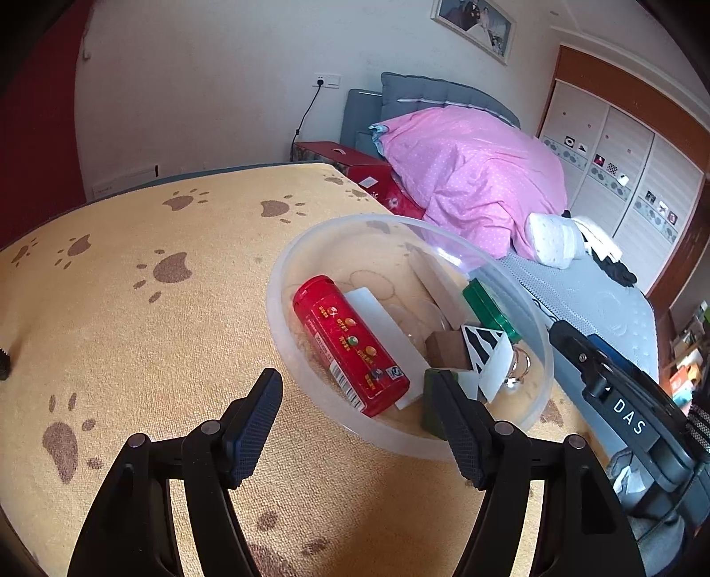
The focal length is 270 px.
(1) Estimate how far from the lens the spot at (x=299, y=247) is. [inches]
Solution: roughly 7.8 in
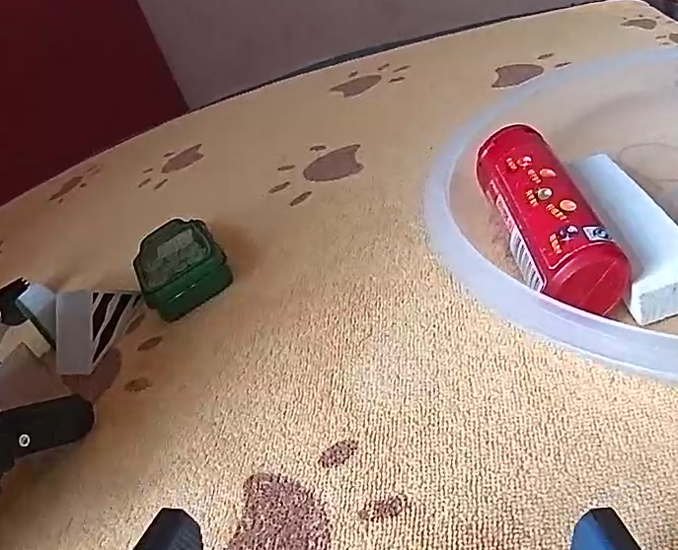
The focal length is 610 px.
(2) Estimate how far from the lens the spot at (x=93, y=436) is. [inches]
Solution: roughly 9.4 in
